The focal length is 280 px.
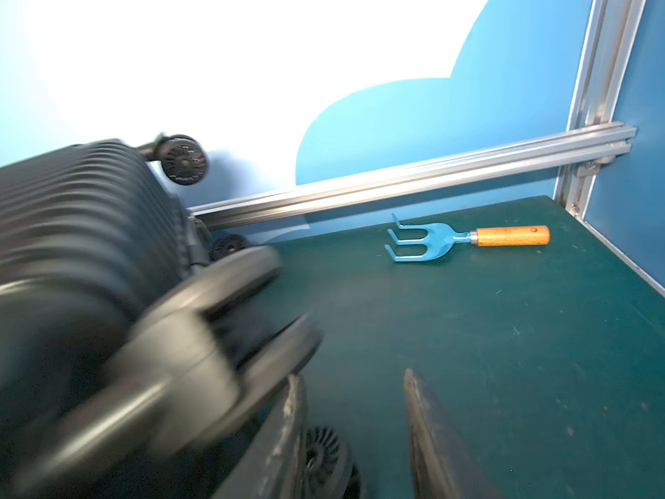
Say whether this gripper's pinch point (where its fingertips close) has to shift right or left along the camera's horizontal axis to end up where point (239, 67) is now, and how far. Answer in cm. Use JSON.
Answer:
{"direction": "left", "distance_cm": 12.1}

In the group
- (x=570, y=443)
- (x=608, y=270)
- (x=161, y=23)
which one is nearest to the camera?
(x=570, y=443)

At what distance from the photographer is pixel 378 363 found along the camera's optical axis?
27.3 centimetres

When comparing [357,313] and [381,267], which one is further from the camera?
[381,267]

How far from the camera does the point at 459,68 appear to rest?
344mm

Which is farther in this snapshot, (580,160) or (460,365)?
(580,160)

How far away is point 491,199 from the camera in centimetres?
42.3

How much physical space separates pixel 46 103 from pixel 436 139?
522 mm

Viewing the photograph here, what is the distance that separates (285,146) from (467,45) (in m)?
0.263

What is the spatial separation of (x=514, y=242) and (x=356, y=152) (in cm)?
23.9

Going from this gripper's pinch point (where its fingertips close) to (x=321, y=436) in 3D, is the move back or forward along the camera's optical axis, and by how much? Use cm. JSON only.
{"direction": "forward", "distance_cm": 12.5}

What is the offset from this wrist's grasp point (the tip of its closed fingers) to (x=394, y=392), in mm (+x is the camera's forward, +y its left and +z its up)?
(152, -50, -69)

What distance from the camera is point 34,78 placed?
36.2 cm

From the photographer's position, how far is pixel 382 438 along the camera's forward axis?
223 millimetres

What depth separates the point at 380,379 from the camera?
0.852ft

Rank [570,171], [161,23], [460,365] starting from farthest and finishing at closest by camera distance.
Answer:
[570,171], [161,23], [460,365]

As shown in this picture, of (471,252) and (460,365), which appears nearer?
(460,365)

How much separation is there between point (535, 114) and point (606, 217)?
16.3 cm

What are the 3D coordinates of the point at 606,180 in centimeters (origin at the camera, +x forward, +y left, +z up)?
(35.6, -36.9, 8.6)

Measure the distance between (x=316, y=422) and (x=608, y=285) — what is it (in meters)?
0.315

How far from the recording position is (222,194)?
0.450 m

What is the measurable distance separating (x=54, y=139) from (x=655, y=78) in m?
0.742

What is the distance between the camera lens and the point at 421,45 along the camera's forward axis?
332 millimetres

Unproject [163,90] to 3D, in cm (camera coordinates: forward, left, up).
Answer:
(36.7, 21.6, 19.1)

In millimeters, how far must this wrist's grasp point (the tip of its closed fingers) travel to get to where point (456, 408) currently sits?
177

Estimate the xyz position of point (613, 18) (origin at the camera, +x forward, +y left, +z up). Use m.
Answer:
(0.298, -0.322, 0.246)

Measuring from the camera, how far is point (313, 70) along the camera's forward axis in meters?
0.351
